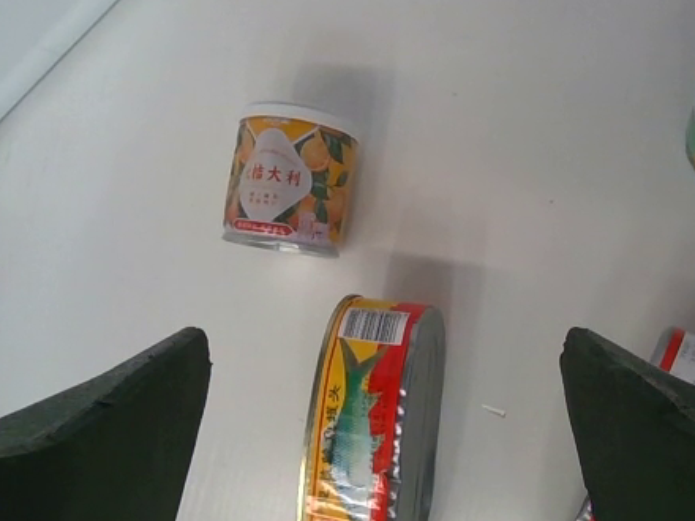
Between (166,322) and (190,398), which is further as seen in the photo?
(166,322)

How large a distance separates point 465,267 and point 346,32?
0.17m

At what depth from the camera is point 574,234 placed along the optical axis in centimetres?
31.3

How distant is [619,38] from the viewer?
315 millimetres

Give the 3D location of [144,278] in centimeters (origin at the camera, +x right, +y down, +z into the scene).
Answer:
(-13.5, 1.2, 42.3)

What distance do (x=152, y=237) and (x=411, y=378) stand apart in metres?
0.23

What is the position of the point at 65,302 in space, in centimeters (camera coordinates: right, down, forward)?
(-19.9, 3.0, 44.9)

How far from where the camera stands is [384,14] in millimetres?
374

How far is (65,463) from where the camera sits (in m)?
0.09

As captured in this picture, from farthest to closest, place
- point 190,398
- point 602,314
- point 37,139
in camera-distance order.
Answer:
1. point 37,139
2. point 602,314
3. point 190,398

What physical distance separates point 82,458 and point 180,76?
0.38 metres

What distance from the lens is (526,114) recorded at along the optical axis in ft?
1.08

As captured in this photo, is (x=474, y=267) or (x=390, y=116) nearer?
(x=474, y=267)

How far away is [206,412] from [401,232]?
167 mm

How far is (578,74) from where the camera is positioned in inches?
12.67

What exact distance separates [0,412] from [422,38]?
0.40 m

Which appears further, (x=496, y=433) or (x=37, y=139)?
(x=37, y=139)

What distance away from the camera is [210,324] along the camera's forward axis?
397mm

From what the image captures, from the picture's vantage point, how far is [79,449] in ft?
0.30

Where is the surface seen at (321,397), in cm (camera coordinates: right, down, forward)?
(-1.2, 6.3, 28.3)

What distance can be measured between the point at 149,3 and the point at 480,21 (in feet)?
0.80

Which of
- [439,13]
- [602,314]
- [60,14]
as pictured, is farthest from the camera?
[60,14]

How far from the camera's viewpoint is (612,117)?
31.2 cm
